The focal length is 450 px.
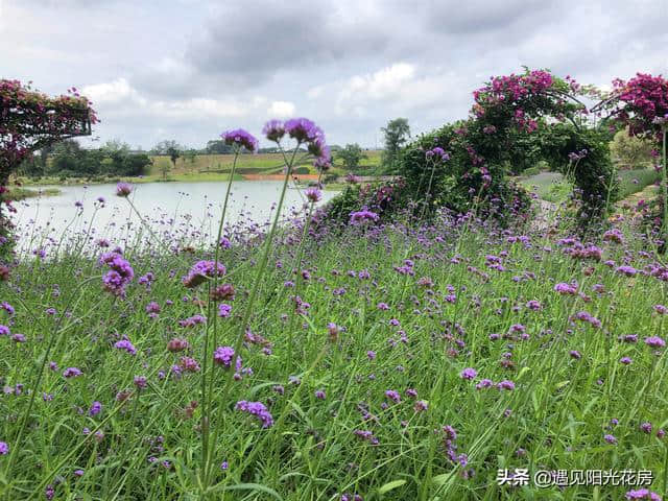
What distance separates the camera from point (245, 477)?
6.26 feet

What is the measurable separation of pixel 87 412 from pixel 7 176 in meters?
5.88

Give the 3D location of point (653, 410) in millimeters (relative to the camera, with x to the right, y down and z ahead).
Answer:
(1565, 784, 2209)

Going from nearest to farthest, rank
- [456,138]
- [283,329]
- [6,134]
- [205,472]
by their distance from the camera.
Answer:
[205,472] → [283,329] → [6,134] → [456,138]

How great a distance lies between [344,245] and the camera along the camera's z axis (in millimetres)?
4758

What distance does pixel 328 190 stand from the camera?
27.1ft

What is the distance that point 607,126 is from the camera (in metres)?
7.40

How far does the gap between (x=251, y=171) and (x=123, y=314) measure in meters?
15.4

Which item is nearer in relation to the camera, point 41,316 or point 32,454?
point 32,454

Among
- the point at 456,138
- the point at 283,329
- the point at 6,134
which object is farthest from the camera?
the point at 456,138

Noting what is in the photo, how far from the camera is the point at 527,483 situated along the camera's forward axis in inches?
63.4

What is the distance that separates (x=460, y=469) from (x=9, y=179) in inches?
316

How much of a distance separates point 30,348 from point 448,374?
7.09 feet

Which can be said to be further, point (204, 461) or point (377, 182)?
point (377, 182)

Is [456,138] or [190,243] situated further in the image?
[456,138]

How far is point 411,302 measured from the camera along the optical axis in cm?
353

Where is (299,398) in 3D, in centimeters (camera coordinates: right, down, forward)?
(-17, 71, 216)

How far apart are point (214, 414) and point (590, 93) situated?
772cm

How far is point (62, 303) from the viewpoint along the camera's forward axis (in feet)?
11.0

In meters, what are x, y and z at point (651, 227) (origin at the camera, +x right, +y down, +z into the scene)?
(5.01, -0.37, 7.11)

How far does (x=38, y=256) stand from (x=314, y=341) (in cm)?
287

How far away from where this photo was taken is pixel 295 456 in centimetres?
161

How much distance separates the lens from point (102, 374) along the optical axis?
2238 mm
